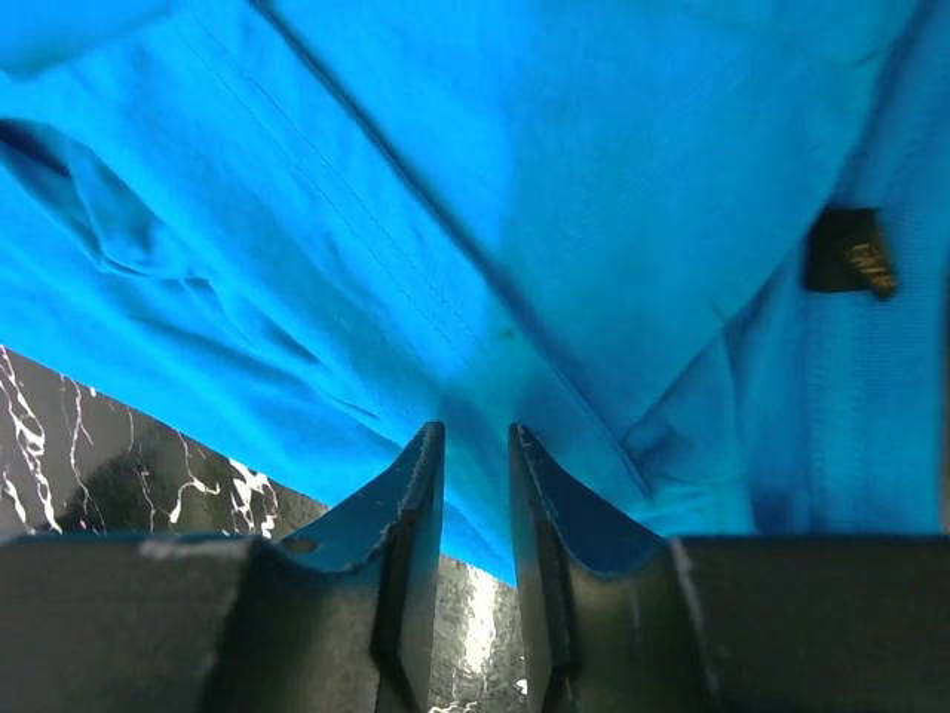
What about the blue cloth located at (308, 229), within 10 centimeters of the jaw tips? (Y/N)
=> Y
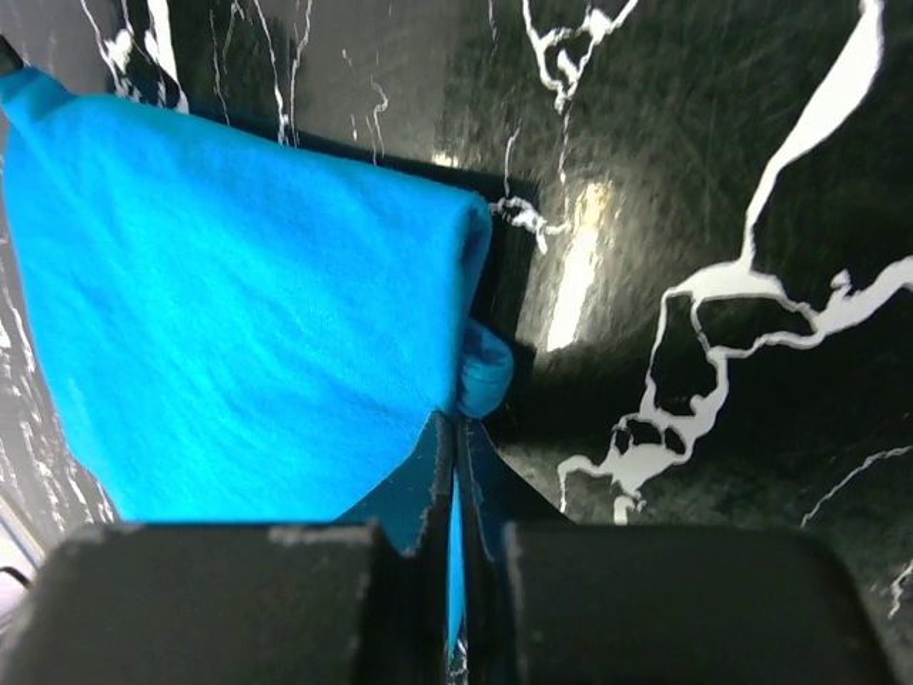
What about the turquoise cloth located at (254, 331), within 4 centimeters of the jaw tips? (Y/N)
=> N
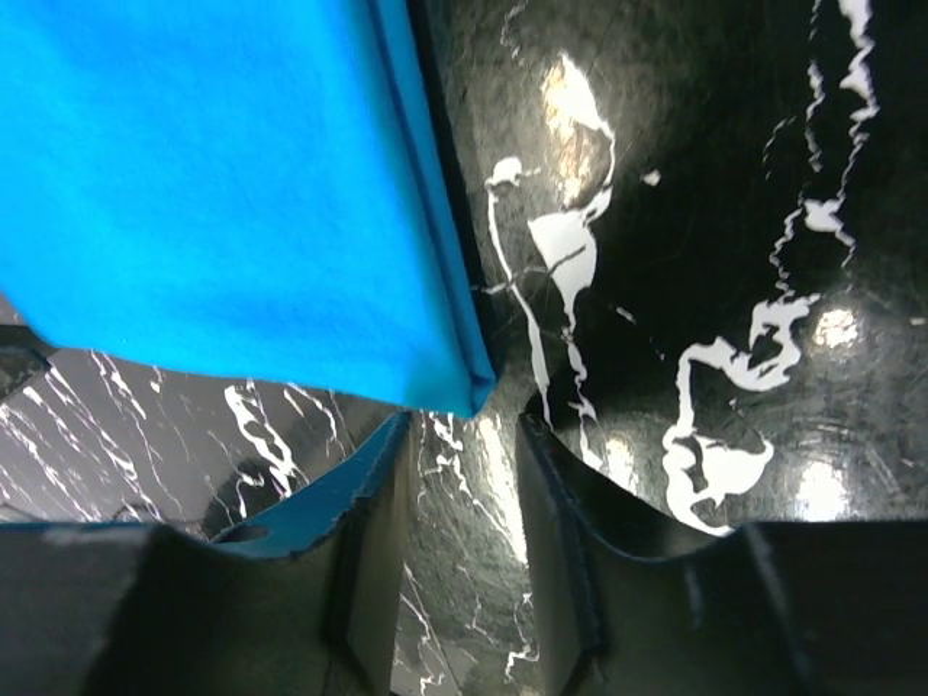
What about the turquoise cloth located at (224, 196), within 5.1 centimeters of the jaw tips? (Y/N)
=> N
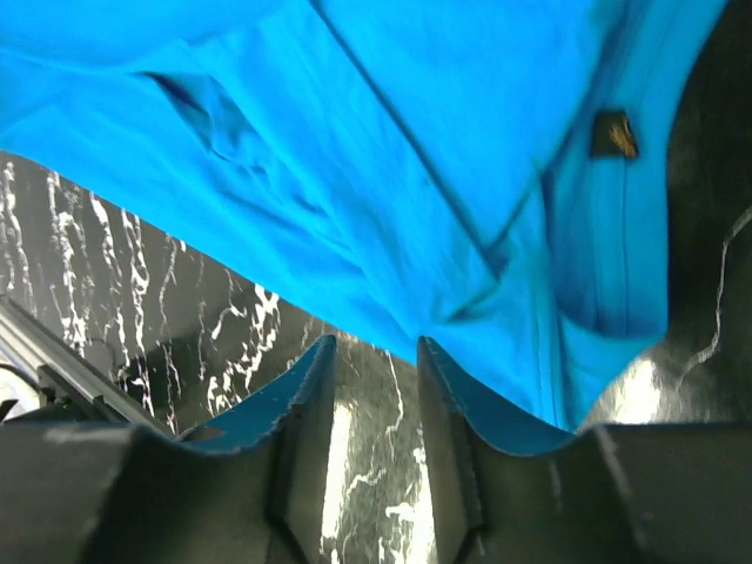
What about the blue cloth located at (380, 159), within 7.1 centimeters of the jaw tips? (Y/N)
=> N
